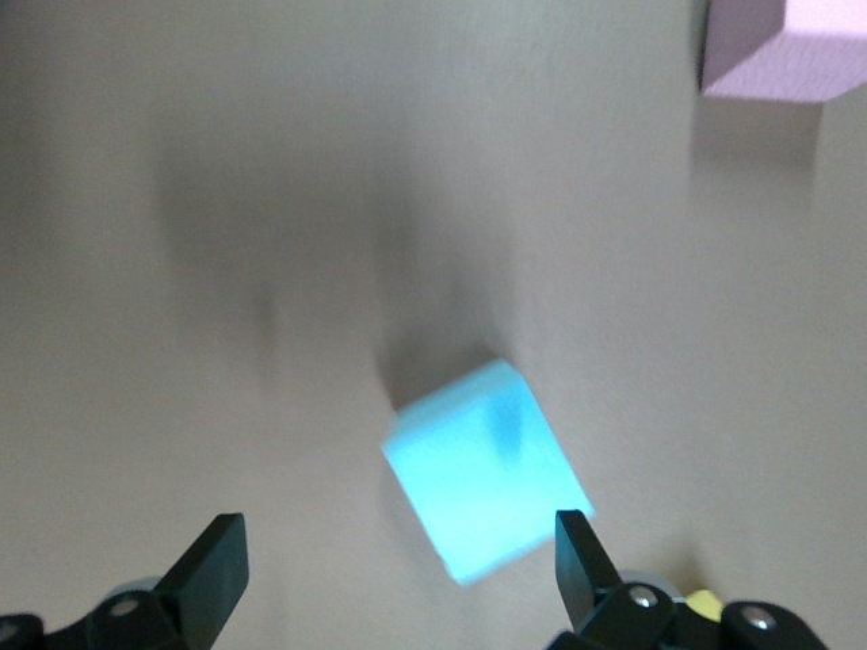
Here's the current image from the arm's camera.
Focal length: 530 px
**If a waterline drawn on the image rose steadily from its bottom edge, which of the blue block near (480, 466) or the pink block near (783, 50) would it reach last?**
The pink block.

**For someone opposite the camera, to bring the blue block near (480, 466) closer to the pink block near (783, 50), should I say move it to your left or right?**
Left.

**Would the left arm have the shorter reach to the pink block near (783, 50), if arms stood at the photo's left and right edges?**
No.

